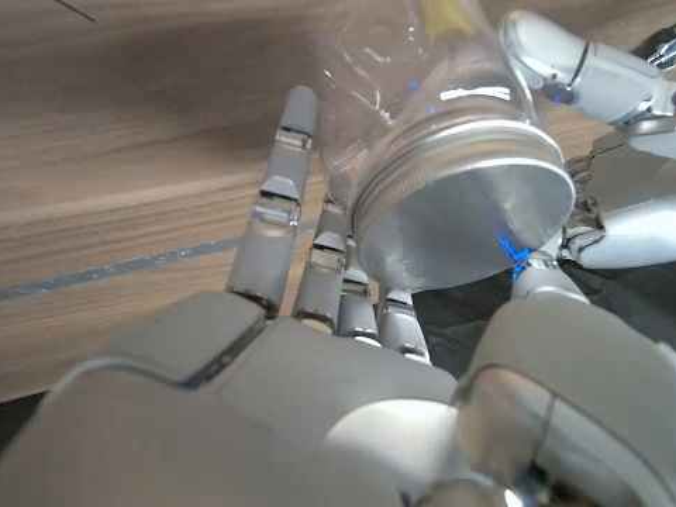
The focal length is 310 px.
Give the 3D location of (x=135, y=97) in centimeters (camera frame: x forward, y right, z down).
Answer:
(19.5, -11.3, -8.2)

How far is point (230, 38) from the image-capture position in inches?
7.09

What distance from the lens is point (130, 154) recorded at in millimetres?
222

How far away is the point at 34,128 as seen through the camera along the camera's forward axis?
19.7 cm

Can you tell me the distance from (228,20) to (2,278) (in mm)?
254

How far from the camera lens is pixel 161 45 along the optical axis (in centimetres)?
17.7

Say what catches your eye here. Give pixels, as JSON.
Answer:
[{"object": "round silver metal lid", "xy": [461, 213]}]

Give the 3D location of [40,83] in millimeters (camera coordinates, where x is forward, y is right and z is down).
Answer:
(180, -149, -79)

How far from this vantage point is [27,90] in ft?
0.594

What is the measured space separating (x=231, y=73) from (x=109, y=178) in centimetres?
11.1

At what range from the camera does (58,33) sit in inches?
6.48

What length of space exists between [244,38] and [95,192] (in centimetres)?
14.6

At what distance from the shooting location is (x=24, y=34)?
0.534ft

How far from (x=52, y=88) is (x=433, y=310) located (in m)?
0.471

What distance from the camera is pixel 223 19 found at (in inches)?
6.77

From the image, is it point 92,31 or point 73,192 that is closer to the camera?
point 92,31
